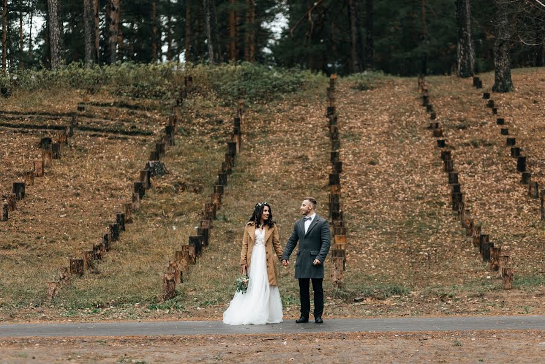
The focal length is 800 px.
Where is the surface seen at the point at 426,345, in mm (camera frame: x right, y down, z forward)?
(1884, 1995, 9797)

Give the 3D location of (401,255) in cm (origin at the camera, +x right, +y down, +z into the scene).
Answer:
(299, 169, 1861)

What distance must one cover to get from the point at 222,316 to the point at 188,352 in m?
3.42

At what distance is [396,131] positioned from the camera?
27797mm

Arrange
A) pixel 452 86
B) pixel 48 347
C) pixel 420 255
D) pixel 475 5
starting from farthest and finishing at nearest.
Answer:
pixel 475 5
pixel 452 86
pixel 420 255
pixel 48 347

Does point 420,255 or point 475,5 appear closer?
point 420,255

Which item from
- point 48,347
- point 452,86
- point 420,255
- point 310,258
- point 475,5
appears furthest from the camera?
point 475,5

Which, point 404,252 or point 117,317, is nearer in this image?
point 117,317

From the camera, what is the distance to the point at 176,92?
107 feet

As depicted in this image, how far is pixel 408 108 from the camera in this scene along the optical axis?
30.3m

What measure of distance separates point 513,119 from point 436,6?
2195 cm

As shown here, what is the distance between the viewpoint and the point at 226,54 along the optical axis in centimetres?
5394

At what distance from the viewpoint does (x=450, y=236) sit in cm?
1962

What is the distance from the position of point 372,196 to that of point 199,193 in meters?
5.06

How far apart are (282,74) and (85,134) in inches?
412

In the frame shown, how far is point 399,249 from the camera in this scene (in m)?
19.0

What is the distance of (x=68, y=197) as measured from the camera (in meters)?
22.6

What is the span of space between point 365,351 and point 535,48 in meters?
34.8

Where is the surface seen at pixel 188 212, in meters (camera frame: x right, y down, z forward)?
(-2.33, 0.84, 22.09)

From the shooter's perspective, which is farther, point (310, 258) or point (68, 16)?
point (68, 16)

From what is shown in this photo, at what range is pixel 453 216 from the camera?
21000mm

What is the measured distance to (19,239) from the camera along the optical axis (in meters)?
19.9

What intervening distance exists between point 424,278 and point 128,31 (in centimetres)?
3736
